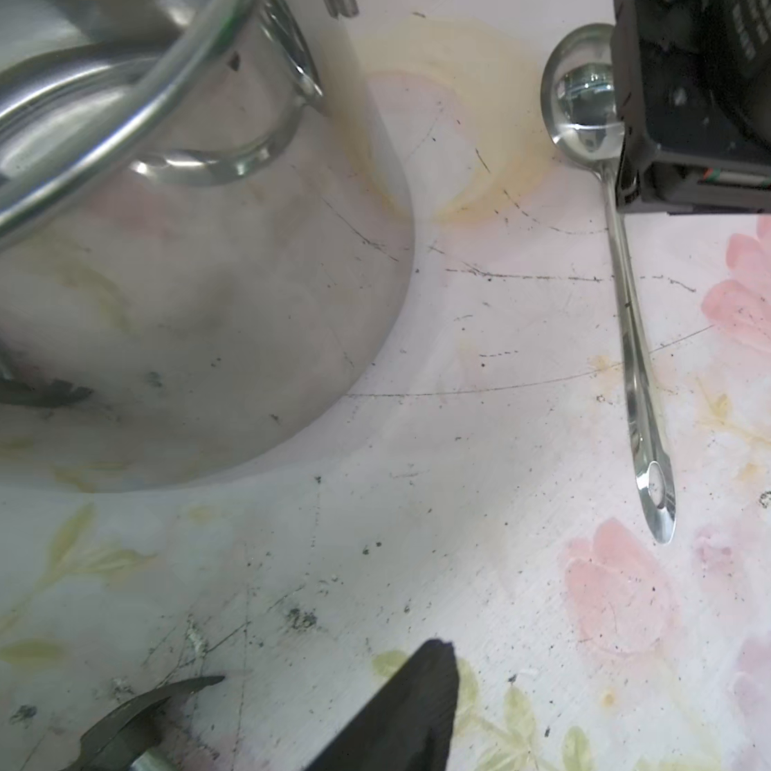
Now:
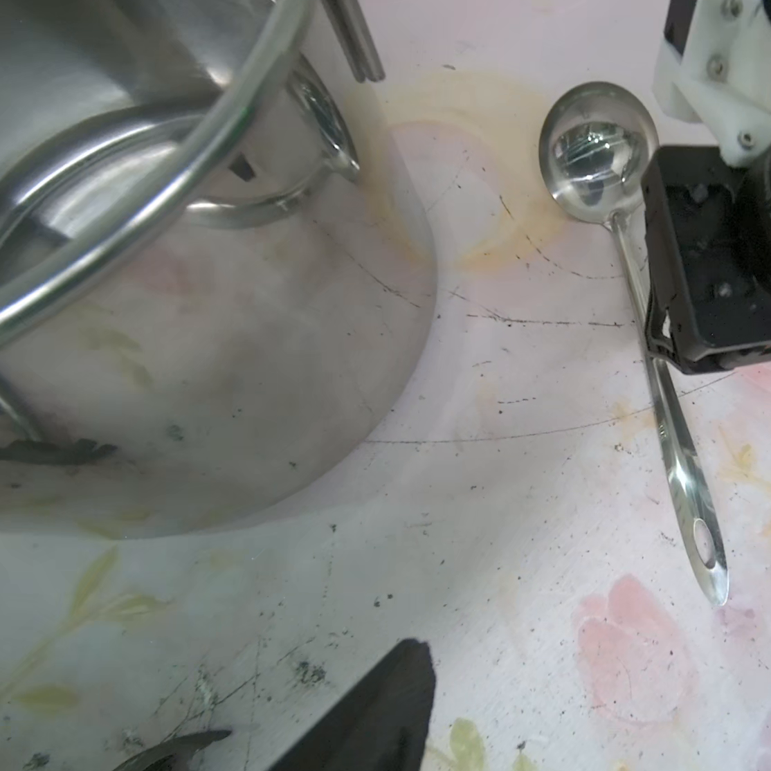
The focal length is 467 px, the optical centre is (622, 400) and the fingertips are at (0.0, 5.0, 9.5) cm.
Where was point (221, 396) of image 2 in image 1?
[200, 342]
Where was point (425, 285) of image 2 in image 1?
[403, 239]
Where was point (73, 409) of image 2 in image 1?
[47, 348]
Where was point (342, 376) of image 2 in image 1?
[323, 328]
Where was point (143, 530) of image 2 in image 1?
[121, 481]
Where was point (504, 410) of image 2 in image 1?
[487, 363]
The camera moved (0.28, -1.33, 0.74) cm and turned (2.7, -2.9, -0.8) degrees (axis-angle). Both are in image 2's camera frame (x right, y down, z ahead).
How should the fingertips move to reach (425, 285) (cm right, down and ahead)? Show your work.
Match in image 1: (403, 239)
Lens distortion: small, but non-square pixels can throw off triangulation
Depth by eye ~ 26.4 cm
Right of the camera ~ -11.1 cm
Down from the camera ~ -6.1 cm
Offset = (right, down, depth) - fingertips = (-11.1, -6.1, 26.4) - (0.0, 5.0, 9.5) = (-11.1, -11.1, 16.9) cm
Between the fingers? no
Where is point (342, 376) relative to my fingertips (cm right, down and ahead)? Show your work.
Match in image 1: (323, 328)
Lens distortion: small, but non-square pixels can throw off triangulation
Depth by eye ~ 20.3 cm
Right of the camera = (x - centre x) * depth / focal length = (342 - 622) * 20.3 / 467 = -12.2 cm
Down from the camera = (y - centre y) * depth / focal length = (376 - 400) * 20.3 / 467 = -1.0 cm
Offset = (right, down, depth) - fingertips = (-12.2, -1.0, 20.3) - (0.0, 5.0, 9.5) = (-12.2, -6.0, 10.8) cm
Between the fingers? no
